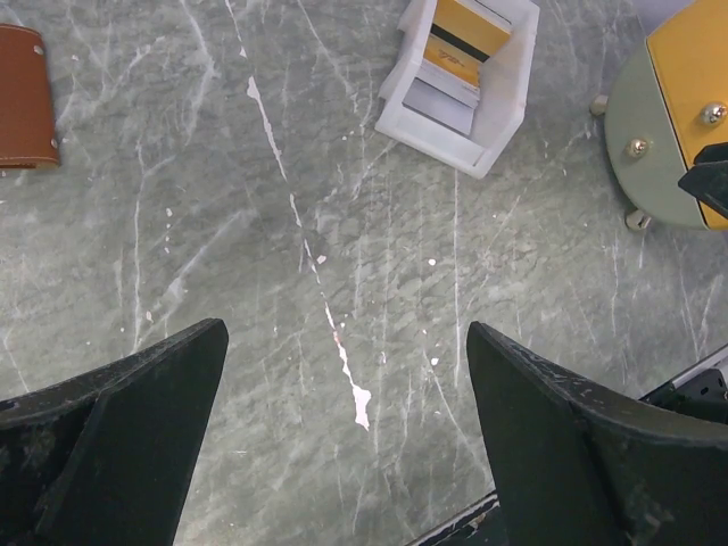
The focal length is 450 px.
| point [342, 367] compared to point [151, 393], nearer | point [151, 393] |
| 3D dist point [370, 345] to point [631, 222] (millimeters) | 384 |
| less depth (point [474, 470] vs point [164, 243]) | point [164, 243] |
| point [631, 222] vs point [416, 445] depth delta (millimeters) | 153 |
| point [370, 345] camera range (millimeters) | 396 |
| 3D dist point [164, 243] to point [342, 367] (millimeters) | 176 |
